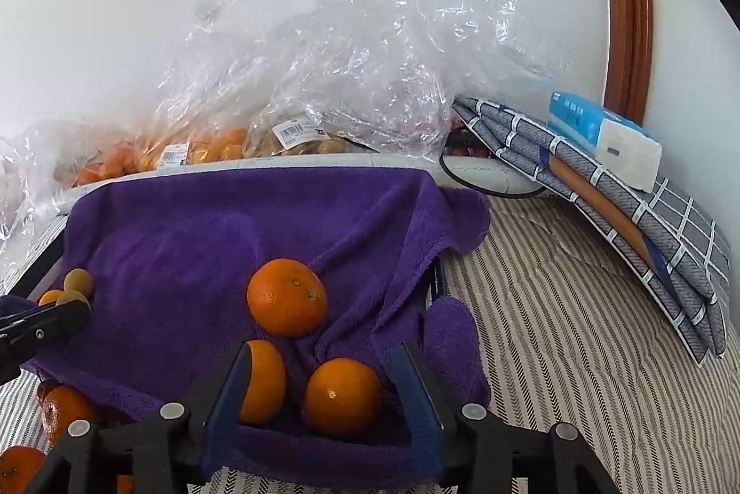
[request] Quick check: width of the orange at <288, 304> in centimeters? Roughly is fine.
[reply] 4
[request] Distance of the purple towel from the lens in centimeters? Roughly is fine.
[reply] 25
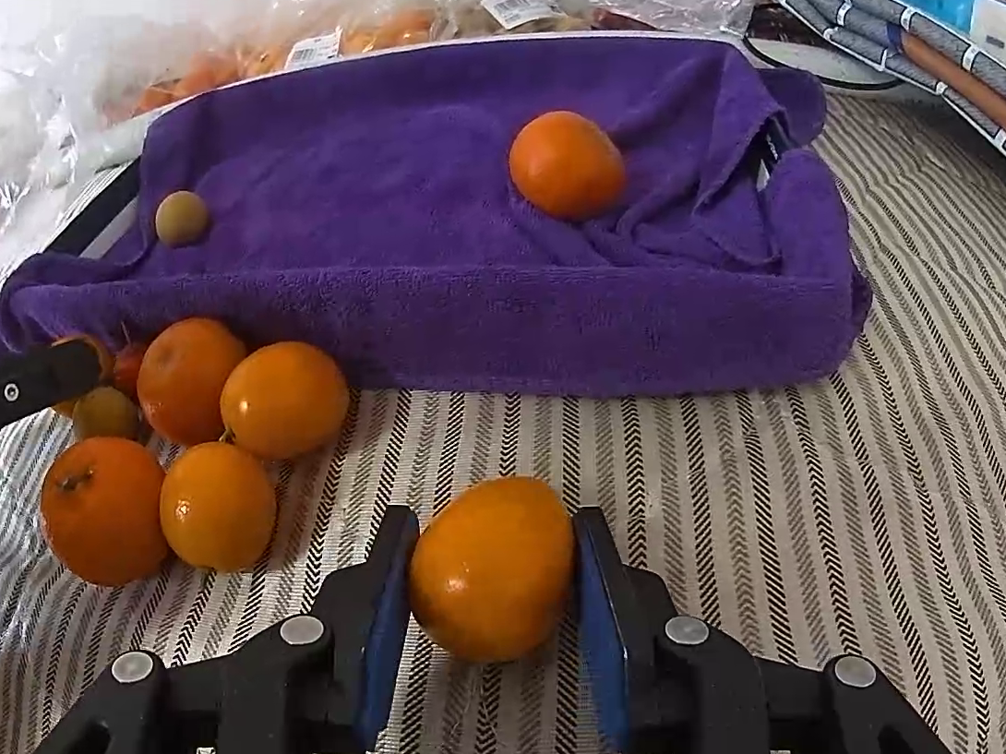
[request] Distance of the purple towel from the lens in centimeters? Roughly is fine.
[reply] 22
